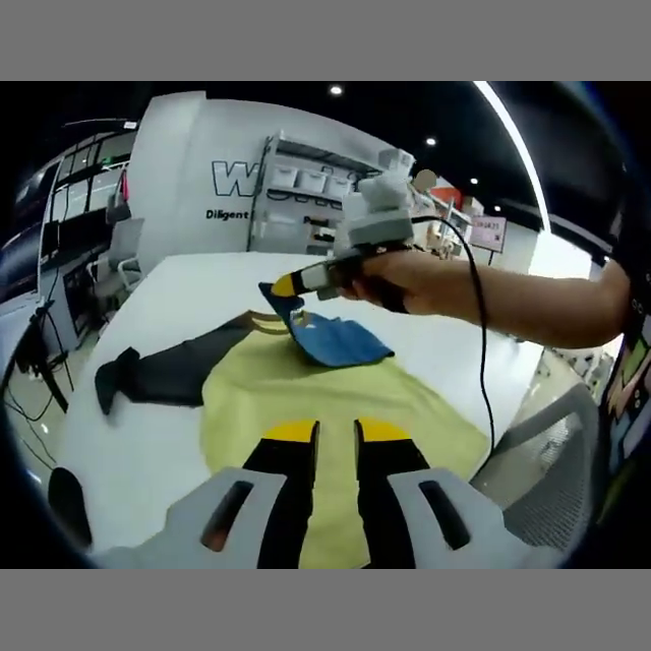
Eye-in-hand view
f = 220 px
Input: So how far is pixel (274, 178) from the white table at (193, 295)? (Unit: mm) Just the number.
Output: 1900
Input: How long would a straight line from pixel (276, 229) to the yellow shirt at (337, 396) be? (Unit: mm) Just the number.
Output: 1999
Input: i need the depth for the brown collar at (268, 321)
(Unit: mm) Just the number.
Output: 423
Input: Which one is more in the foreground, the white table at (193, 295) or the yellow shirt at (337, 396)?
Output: yellow shirt
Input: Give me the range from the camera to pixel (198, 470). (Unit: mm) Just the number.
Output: 147
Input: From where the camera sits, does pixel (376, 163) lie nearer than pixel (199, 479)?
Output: No
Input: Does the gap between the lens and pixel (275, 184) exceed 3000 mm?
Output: No
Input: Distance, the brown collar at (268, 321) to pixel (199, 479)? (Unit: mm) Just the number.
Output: 324
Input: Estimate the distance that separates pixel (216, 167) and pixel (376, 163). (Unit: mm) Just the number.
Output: 2351
